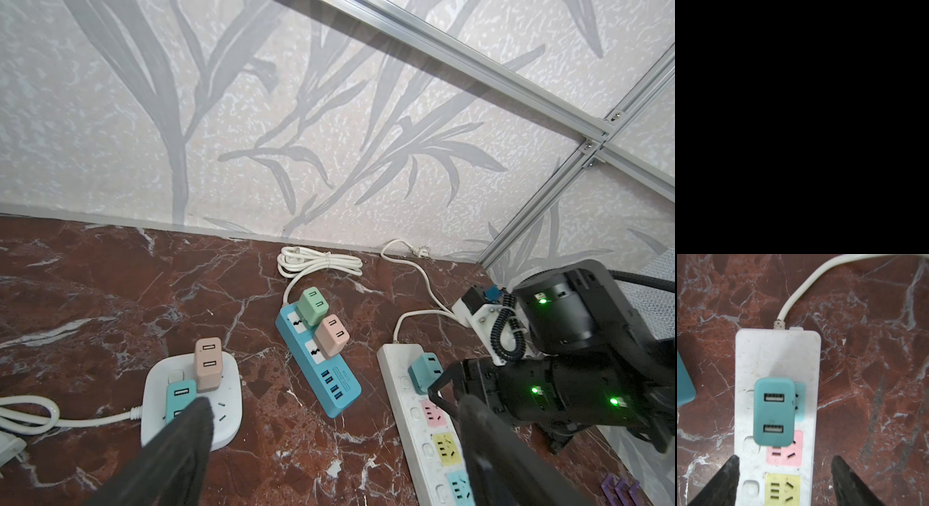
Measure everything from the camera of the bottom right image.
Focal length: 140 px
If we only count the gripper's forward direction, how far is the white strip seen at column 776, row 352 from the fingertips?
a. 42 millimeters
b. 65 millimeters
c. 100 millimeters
b
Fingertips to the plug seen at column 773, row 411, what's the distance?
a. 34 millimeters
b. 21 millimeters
a
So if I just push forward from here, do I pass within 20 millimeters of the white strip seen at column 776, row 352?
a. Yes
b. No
b
